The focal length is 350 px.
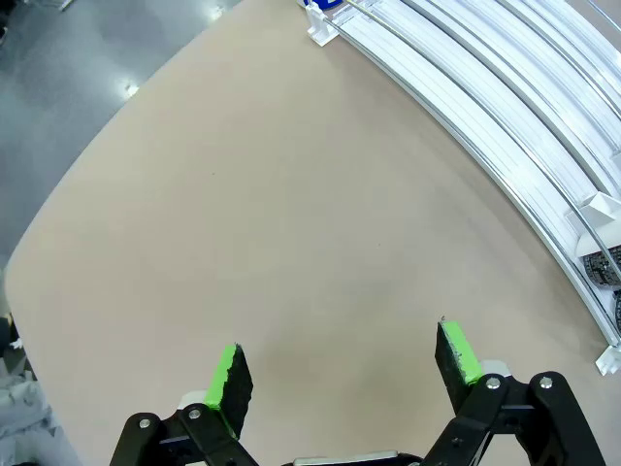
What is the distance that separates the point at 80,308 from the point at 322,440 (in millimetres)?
260

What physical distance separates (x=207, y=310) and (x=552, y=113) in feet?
1.04

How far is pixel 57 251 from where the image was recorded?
1.018ft

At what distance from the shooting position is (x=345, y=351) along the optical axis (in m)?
0.24

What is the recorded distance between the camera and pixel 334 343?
24.1cm

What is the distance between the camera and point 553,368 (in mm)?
204

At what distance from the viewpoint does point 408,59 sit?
0.807ft

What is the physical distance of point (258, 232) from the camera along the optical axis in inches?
10.31

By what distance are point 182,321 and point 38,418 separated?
1.77 m

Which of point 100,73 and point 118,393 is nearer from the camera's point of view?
point 118,393

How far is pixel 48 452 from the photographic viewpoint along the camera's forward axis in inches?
50.11

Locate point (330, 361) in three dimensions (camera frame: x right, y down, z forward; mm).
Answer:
(15, 89, 241)

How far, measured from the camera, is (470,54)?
0.775ft

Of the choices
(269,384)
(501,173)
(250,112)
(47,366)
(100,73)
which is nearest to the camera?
(501,173)

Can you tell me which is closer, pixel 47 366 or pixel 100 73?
pixel 47 366

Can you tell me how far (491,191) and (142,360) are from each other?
316 mm

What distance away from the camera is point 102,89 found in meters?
1.47

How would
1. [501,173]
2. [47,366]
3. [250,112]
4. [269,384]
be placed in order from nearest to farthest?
[501,173], [269,384], [250,112], [47,366]

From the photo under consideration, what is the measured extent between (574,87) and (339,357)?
0.29 m

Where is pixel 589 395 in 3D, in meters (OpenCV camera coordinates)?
(0.222, 0.125, 0.193)

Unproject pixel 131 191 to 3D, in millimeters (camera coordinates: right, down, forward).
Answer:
(-163, -42, 293)

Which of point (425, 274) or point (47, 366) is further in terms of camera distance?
point (47, 366)

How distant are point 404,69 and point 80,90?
1.96 metres
